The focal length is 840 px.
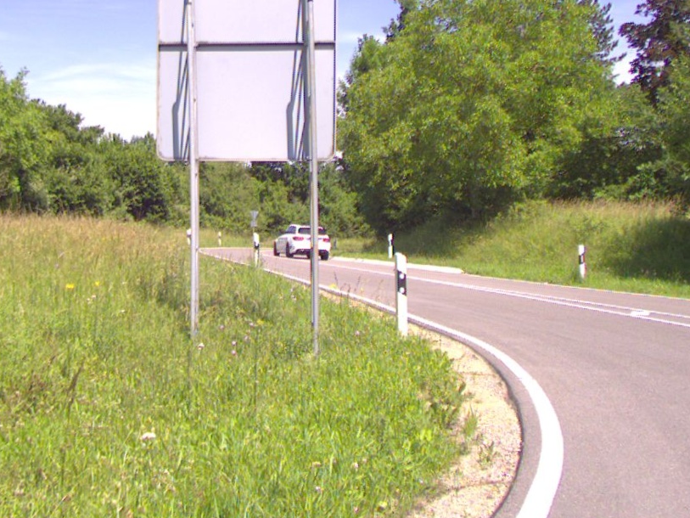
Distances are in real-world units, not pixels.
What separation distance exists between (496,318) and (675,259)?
14.1 meters

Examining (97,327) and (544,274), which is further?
(544,274)

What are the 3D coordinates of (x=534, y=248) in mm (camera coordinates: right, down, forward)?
(6400, -420, 31218)

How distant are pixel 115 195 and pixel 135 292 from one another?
1971 inches

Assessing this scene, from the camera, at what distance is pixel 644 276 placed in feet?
80.7

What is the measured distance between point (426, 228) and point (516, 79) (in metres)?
11.4

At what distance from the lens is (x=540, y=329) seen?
1172 cm

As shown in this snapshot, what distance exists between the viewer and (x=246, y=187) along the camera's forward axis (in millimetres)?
77202

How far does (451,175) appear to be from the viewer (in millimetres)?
38288

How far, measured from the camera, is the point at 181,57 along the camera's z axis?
919 centimetres

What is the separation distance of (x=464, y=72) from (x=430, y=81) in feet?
5.42

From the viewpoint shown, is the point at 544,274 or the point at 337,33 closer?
the point at 337,33

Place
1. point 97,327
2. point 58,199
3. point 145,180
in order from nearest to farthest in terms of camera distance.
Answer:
point 97,327 < point 58,199 < point 145,180

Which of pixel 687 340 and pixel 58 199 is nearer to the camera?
pixel 687 340

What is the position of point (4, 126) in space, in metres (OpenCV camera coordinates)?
(-16.91, -6.27, 39.55)

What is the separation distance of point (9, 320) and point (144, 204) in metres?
53.4

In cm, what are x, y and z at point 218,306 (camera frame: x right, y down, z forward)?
(-154, 55, 1017)

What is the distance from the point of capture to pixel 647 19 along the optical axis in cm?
5148

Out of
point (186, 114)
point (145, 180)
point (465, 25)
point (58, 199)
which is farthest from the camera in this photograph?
point (145, 180)

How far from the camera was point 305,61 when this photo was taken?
9342mm

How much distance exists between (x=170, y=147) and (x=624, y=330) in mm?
6421

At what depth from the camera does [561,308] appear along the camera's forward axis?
1437 cm

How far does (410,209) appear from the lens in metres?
45.1
